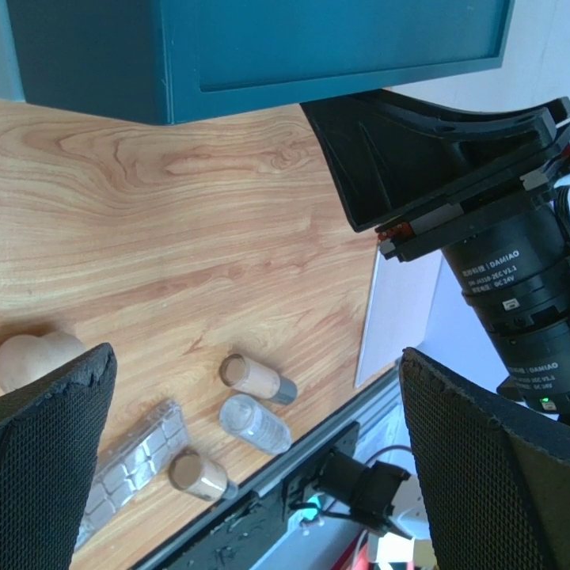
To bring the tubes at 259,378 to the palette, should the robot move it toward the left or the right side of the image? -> Left
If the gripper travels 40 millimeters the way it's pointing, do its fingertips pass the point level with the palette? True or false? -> False
